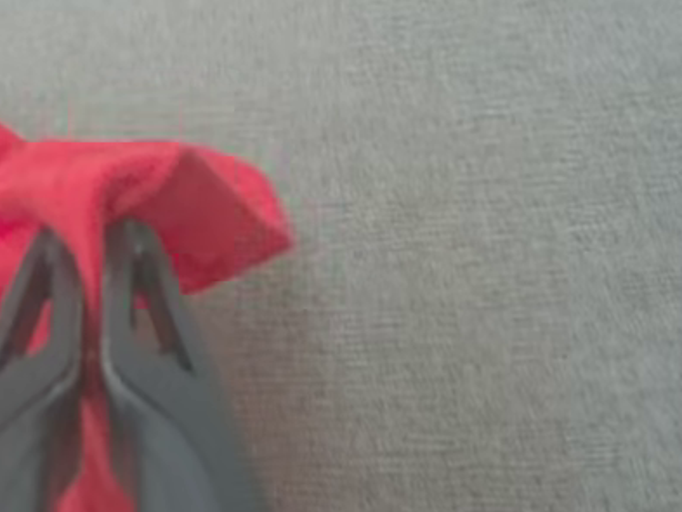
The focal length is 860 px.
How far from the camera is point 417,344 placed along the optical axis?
0.22 m

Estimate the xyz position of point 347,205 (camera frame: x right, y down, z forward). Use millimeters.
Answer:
(1, -14, 244)

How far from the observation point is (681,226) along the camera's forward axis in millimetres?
232

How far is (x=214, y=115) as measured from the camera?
269 mm

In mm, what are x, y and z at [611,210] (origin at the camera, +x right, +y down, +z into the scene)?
(65, -12, 236)

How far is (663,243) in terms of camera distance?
0.23 m

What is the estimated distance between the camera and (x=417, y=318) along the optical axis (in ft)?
0.73

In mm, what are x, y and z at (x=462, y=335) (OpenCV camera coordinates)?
(28, 19, 221)

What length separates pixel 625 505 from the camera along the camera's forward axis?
19.9 cm

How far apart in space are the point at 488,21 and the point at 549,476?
144 millimetres

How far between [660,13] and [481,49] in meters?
0.05

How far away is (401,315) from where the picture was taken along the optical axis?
0.738 feet

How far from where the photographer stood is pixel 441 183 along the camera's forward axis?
0.25m

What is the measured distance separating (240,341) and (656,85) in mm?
134

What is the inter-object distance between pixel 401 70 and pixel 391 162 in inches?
1.43

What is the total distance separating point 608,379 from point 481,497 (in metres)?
0.04

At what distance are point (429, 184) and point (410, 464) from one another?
0.08m

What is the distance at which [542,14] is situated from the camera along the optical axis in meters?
0.28
